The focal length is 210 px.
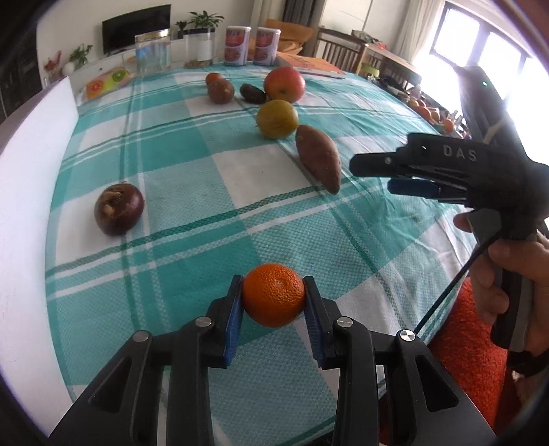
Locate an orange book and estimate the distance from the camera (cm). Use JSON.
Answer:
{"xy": [309, 63], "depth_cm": 48.6}

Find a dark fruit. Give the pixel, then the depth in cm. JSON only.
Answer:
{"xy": [253, 93], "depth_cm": 28.3}

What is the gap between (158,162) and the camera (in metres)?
0.191

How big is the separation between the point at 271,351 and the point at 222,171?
16.0 centimetres

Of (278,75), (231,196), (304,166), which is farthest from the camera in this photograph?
(278,75)

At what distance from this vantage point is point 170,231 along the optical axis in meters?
0.151

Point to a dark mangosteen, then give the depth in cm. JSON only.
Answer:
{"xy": [119, 208], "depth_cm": 12.8}

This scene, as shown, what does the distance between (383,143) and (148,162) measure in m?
0.344

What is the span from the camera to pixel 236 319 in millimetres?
88

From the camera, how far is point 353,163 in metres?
0.151

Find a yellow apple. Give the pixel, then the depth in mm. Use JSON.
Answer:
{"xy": [277, 118], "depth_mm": 210}

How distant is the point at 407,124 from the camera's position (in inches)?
16.19

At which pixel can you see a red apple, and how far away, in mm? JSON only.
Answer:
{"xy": [284, 84], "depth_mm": 271}

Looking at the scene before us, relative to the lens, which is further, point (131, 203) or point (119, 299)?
point (131, 203)

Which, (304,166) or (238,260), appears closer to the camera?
(238,260)

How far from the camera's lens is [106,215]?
123mm

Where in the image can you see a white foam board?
(31, 165)

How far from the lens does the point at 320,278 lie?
0.149 metres

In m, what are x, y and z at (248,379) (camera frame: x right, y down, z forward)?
(-0.014, 0.092, 0.104)

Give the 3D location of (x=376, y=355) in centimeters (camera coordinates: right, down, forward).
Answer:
(4.0, 4.9, 6.3)

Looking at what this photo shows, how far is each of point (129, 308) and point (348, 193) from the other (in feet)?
0.715

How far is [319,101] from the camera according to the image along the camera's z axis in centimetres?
34.8

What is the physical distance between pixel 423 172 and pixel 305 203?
10.6 centimetres
